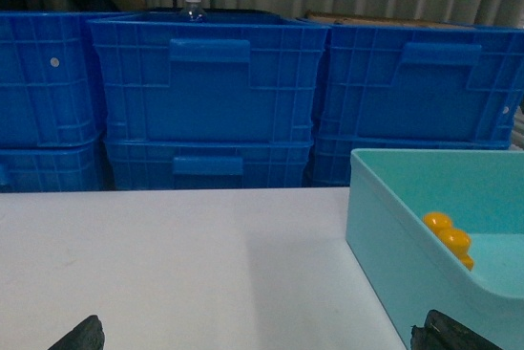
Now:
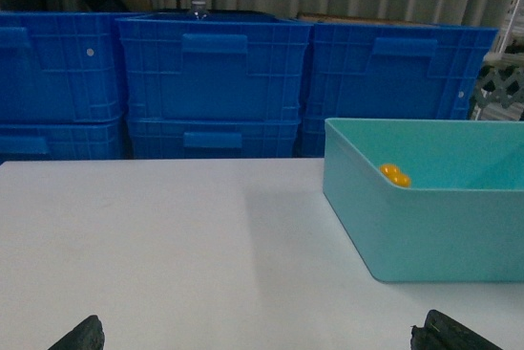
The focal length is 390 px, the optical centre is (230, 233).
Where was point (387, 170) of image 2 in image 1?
[435, 222]
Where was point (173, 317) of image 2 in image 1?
out of view
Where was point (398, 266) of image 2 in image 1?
out of view
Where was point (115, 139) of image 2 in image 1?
[91, 165]
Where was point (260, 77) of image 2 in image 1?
[265, 91]
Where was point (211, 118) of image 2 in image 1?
[206, 139]
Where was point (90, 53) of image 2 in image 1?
[54, 63]
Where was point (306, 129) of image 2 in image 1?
[320, 151]
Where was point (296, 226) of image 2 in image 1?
[316, 295]
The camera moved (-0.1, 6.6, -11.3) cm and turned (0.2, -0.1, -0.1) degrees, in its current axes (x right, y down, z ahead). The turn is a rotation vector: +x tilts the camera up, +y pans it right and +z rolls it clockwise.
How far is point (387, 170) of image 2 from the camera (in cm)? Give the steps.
In image 1: (435, 222)
Lens distortion: small
Corrected for the turn = (435, 222) rotated by (-0.2, 0.1, 0.1) degrees = (436, 224)
Shift in y = 224 − 170 = 54 px
Pixels from centre = 224 − 233 = -9 px
Depth = (focal length × move down − pixels from centre × move ahead) / shift = (390 × 6.6 − (-9) × (-11.3)) / 54 = (2574 − 101.7) / 54 = 2472.3 / 54 = 45.8 cm
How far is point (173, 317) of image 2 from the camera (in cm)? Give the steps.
In image 1: out of view, so can't triangulate
Depth ≈ 32.4 cm
